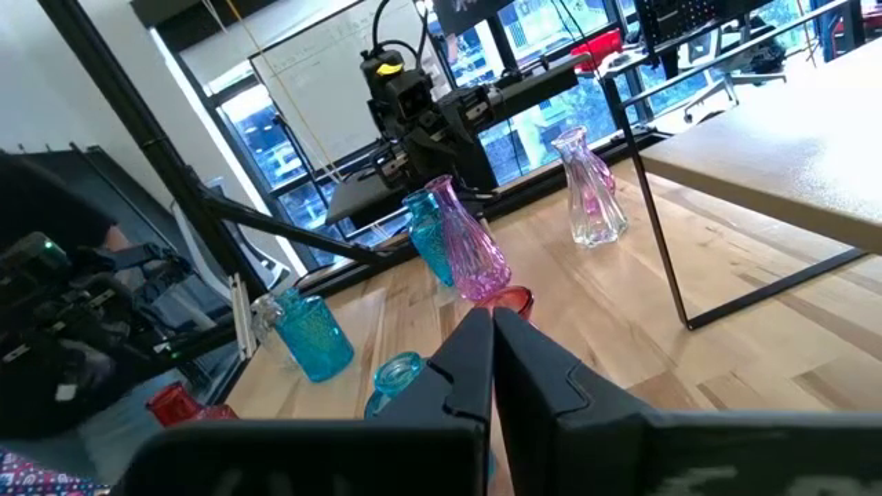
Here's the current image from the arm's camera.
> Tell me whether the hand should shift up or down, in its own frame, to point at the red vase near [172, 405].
down
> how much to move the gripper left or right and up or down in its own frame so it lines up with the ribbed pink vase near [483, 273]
2.6 centimeters to the right, then 15.8 centimeters down
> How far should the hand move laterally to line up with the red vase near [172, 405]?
22.4 centimeters to the left
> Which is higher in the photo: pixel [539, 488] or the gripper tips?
the gripper tips
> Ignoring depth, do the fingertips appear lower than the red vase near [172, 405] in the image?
no
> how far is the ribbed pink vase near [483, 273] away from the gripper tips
~42.5 centimeters
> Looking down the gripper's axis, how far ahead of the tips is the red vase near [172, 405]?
~17.9 centimeters
